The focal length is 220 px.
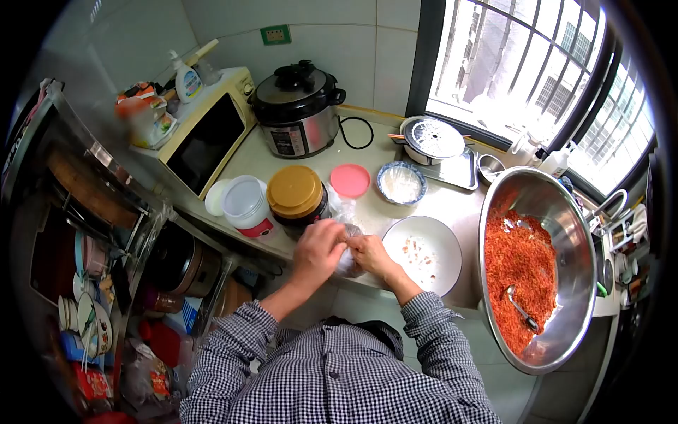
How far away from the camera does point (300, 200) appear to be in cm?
44.3

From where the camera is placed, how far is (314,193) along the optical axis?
1.488 feet

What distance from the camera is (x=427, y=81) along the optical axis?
0.568m

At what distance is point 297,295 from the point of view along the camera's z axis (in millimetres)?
328

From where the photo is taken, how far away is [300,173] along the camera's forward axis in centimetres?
46.2

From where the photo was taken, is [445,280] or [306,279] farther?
[445,280]

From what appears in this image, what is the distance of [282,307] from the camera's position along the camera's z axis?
12.45 inches

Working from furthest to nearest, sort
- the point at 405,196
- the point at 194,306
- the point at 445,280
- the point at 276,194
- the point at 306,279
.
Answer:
the point at 194,306 > the point at 405,196 > the point at 445,280 > the point at 276,194 > the point at 306,279

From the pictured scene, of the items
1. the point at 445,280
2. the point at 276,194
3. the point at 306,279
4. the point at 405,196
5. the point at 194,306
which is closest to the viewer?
the point at 306,279

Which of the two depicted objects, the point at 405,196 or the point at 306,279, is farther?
the point at 405,196

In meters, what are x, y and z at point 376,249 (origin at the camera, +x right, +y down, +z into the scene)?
(0.087, 0.087, 0.412)

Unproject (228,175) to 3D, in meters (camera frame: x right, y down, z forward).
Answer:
(-0.381, -0.104, 0.730)

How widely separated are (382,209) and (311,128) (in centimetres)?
34.6

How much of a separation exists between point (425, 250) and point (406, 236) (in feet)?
0.218

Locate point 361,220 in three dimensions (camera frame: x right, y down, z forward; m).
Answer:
(0.082, 0.046, 0.601)

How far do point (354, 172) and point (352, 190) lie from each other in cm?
6.8

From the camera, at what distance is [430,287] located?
488mm

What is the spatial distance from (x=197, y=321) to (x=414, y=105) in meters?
1.215

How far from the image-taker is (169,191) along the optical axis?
0.704m

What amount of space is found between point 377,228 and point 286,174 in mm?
287

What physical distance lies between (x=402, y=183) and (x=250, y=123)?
59.5 centimetres

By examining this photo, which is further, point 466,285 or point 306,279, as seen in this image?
point 466,285

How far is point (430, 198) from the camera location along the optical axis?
63.8 centimetres
